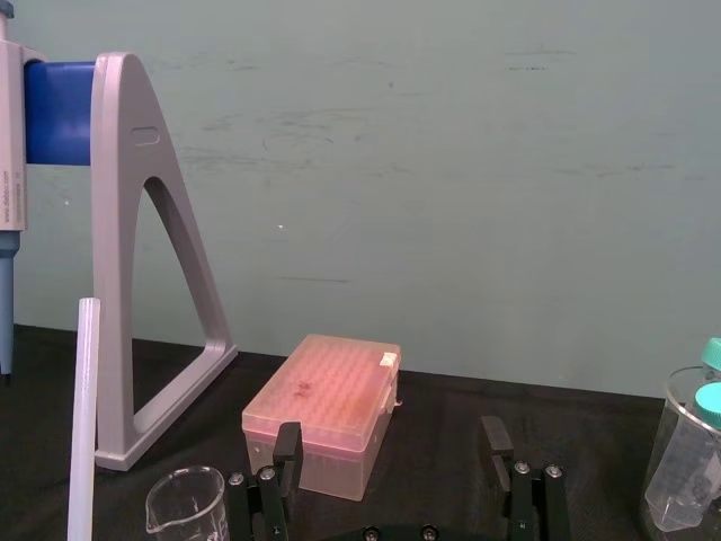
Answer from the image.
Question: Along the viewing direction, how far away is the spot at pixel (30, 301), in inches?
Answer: 33.9 inches.

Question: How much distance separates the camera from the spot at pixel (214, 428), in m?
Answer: 0.352 metres.

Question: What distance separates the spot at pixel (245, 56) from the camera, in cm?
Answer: 62.3 centimetres.

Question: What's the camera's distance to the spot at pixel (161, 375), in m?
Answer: 0.426 metres.

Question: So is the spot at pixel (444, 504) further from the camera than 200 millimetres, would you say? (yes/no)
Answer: Yes.

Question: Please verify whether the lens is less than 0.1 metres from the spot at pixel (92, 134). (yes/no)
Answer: No.

